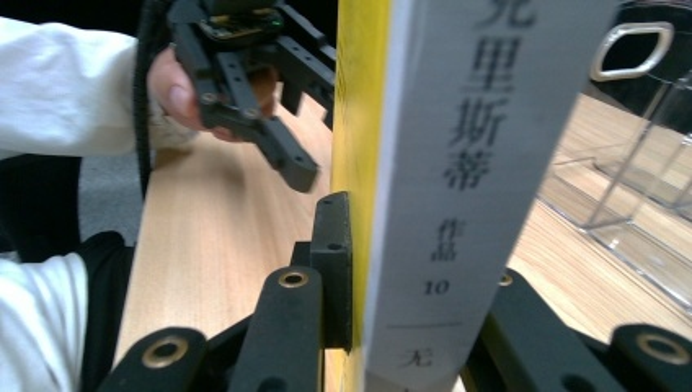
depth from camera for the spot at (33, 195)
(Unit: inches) 15.1 inches.
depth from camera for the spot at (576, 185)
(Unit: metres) 0.328 metres.
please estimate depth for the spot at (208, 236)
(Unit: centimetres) 25.7 centimetres.
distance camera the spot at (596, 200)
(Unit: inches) 12.2 inches.
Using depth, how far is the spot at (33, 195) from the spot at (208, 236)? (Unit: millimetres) 274 millimetres.
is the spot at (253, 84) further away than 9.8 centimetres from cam Yep.
